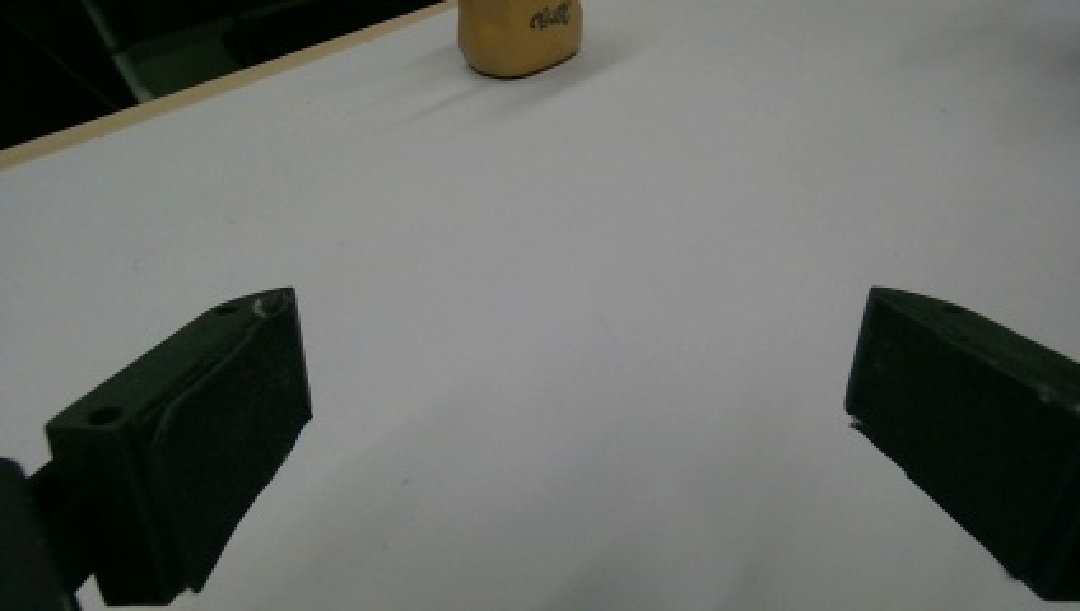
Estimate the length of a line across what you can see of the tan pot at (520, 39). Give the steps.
Physical span ~ 8.2 cm
Opposite edges: (459, 39), (582, 39)
Span in the image = 582 - 459 = 123 px
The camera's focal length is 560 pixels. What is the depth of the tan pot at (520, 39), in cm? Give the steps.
Distance = focal length * physical span / span in the image = 560 * 8.2 / 123 = 37.3 cm
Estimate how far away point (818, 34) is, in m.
0.380
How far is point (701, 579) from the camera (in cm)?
13.2
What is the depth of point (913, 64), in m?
0.332
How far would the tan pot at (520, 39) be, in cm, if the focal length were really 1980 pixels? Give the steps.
Distance = focal length * physical span / span in the image = 1980 * 8.2 / 123 = 132.0 cm
